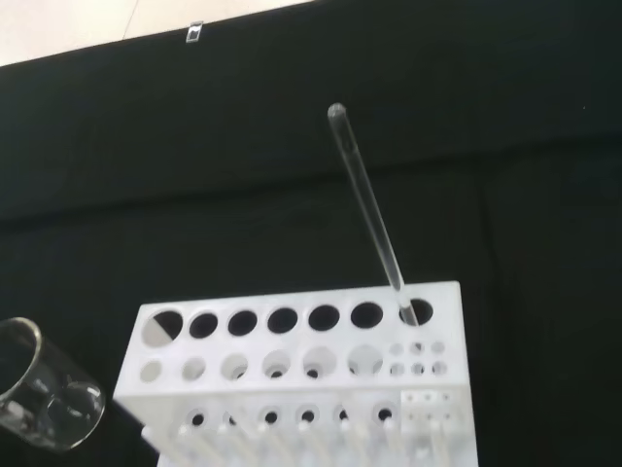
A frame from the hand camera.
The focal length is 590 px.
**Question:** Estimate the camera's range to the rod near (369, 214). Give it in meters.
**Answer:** It's 0.315 meters away.

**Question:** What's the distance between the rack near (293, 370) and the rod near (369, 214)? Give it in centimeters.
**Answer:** It's about 11.9 centimeters.

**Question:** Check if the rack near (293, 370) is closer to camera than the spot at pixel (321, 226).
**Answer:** Yes

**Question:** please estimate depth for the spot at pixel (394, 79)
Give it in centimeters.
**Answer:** Close to 66.9 centimeters.

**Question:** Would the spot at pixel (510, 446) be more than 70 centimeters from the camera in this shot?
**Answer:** No

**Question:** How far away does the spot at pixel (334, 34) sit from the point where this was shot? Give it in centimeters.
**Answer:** The camera is 75.4 centimeters from the spot at pixel (334, 34).

